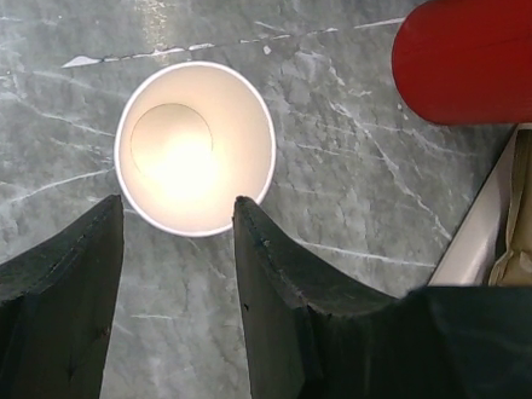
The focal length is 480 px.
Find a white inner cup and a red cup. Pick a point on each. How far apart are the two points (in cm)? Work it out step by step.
White inner cup: pixel (195, 133), depth: about 35.2 cm
Red cup: pixel (483, 55), depth: about 29.8 cm
Gap across the image: about 18.8 cm
Depth gap = 35.2 - 29.8 = 5.4 cm
Distance = sqrt(gap across the image^2 + depth gap^2) = sqrt(18.8^2 + 5.4^2) = 19.6 cm
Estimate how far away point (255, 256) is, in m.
0.099
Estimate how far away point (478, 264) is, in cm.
37.5
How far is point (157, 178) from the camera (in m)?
0.350
